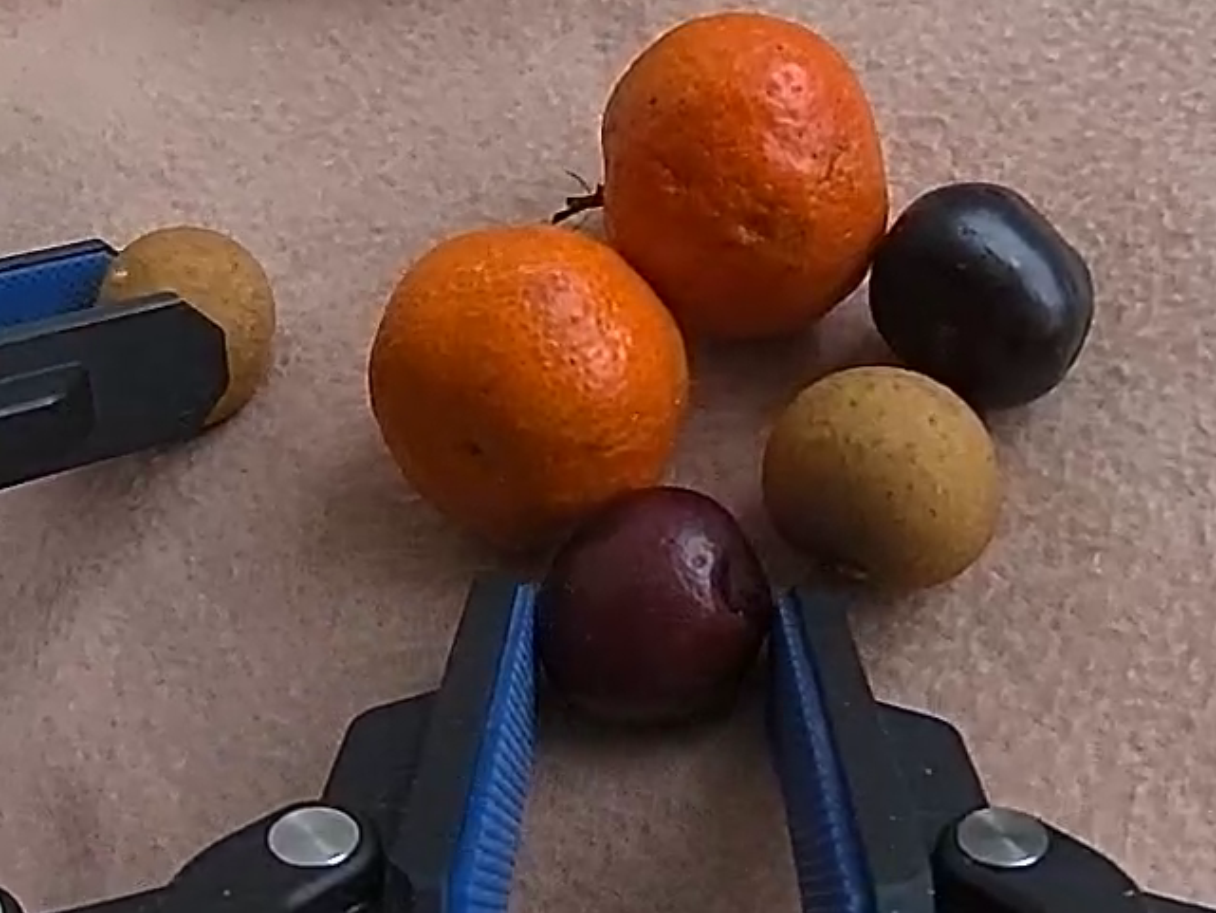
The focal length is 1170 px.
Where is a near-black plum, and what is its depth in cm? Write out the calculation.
Position in the image: (981, 295)
Endpoints: (887, 237), (1082, 351)
Apparent size = √((1082 − 887)² + (351 − 237)²) = 226 px
Actual size ≈ 2.6 cm
Depth = focal length × actual size ÷ apparent size = 1170 × 2.6 ÷ 226 = 13.5 cm
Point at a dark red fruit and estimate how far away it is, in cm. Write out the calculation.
Position in the image: (649, 608)
Endpoints: (656, 486), (656, 727)
Apparent size = 727 − 486 = 241 px
Actual size ≈ 2.5 cm
Depth = focal length × actual size ÷ apparent size = 1170 × 2.5 ÷ 241 = 12.1 cm
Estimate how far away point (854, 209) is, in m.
0.13
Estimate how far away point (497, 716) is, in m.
0.10
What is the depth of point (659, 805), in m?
0.12
